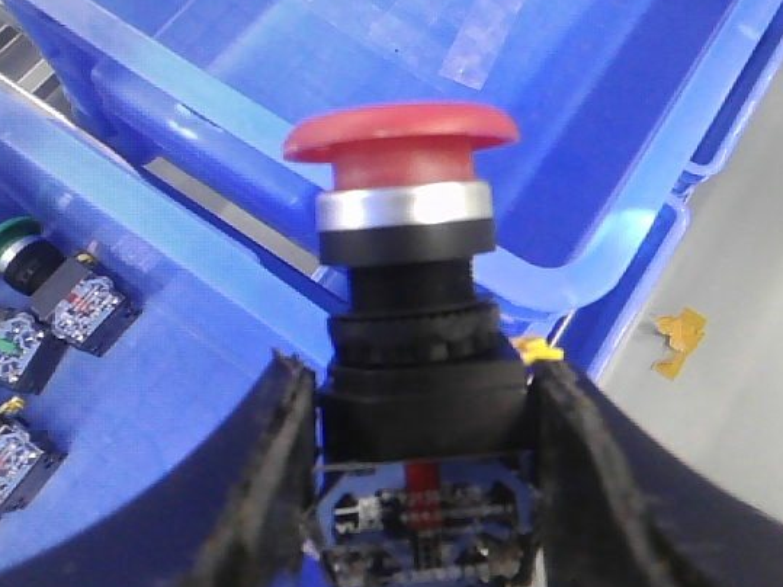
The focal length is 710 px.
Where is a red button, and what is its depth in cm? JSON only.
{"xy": [401, 148], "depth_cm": 10.6}
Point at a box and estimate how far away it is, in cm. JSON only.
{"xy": [564, 281], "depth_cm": 24.2}
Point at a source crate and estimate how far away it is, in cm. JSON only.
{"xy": [173, 411], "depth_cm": 37.3}
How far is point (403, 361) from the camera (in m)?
0.11
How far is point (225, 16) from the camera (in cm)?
46.4
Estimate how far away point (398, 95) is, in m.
0.45
